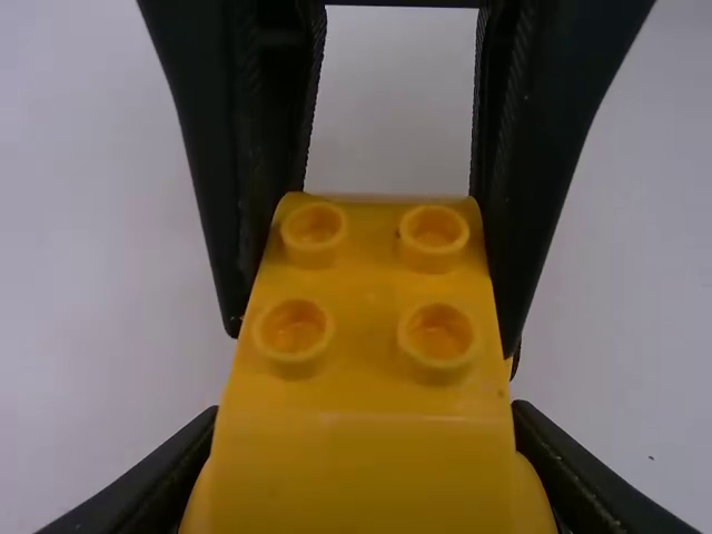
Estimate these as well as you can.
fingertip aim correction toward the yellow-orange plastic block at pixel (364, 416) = 0.0 inches to the left, 1.3 inches up.
